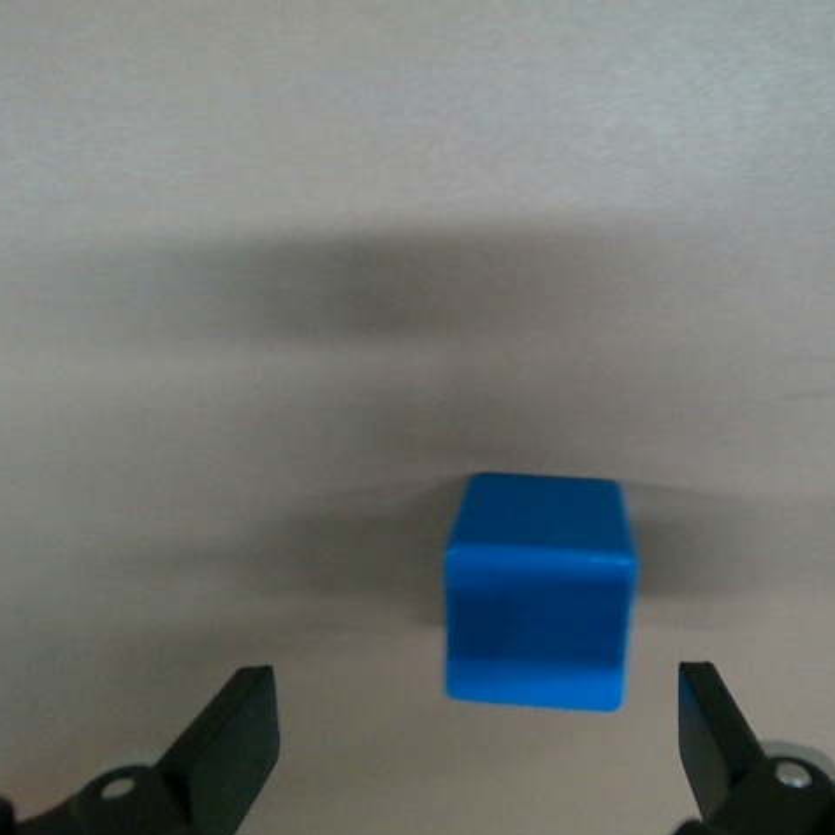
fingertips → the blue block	3 cm
